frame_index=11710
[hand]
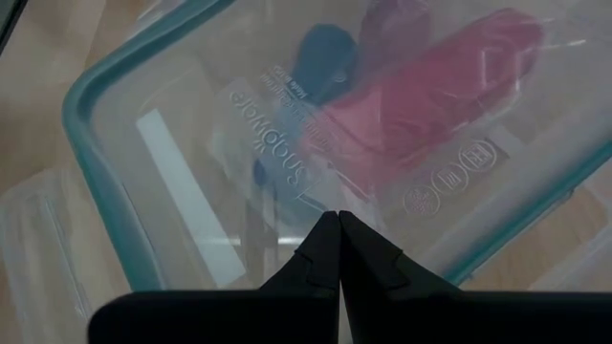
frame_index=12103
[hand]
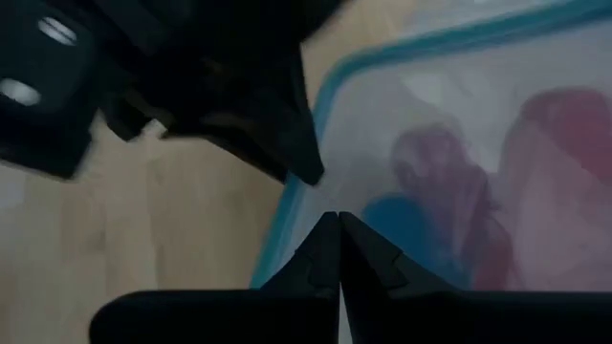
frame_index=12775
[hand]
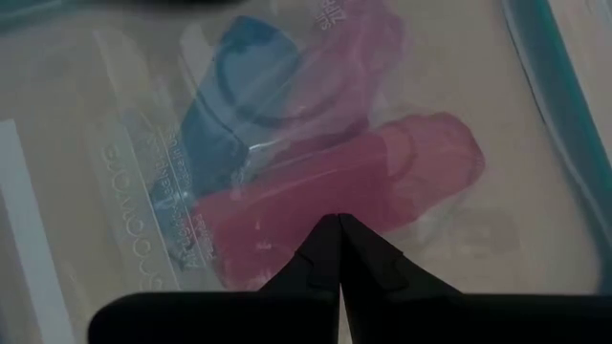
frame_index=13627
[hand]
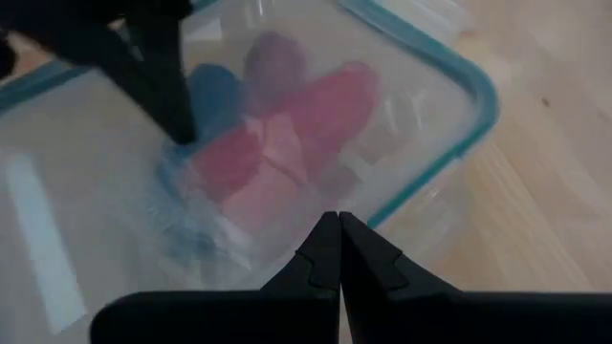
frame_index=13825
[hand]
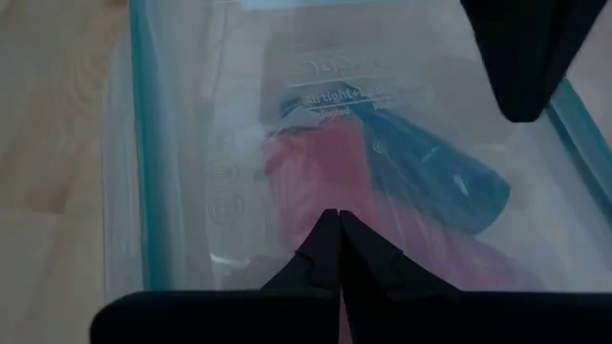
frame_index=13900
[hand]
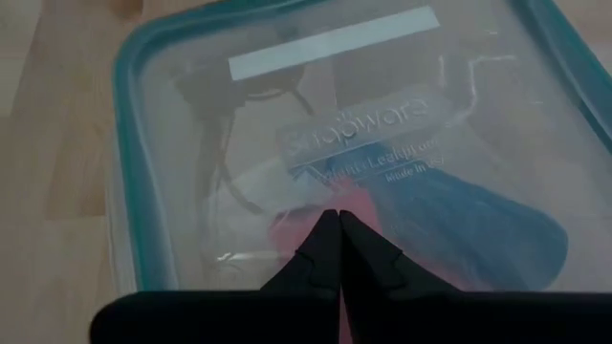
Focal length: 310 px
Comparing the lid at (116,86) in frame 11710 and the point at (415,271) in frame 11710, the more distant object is the lid at (116,86) in frame 11710.
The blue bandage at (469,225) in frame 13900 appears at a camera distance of 0.152 m.
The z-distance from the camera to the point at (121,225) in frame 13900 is 0.165 m.
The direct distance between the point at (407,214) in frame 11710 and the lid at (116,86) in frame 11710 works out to 0.251 m.
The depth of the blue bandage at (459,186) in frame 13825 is 0.180 m.
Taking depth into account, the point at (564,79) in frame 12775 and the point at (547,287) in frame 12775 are 0.101 m apart.
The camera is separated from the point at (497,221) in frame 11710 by 0.167 m.
